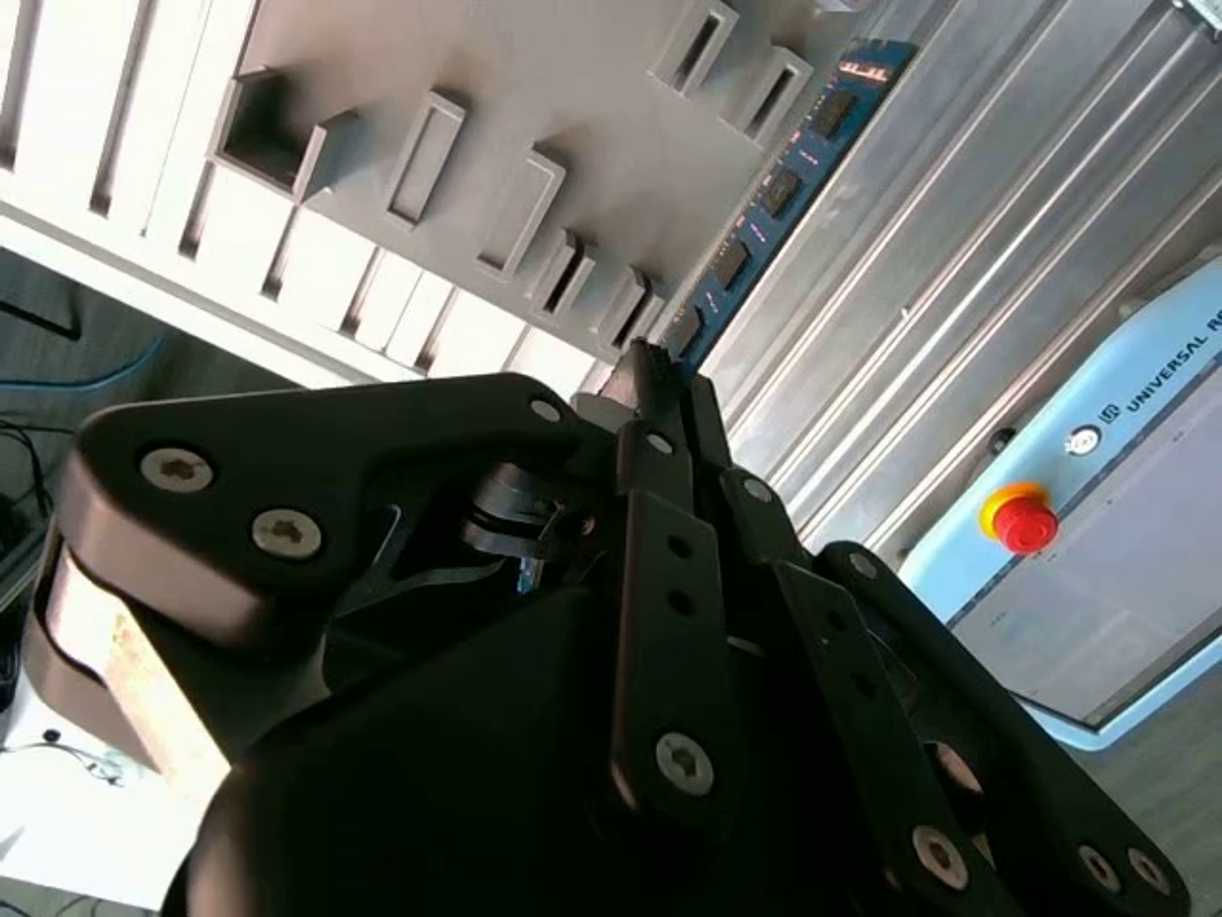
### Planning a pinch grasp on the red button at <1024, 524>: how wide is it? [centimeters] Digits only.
3.0

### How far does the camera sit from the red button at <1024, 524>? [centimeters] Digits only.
37.9

